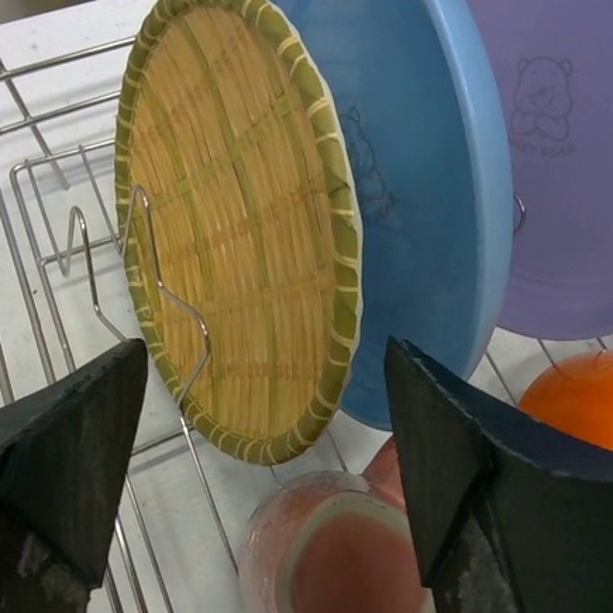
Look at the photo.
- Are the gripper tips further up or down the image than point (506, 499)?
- up
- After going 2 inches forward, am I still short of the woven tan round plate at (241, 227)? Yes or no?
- yes
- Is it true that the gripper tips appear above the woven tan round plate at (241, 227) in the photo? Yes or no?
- no
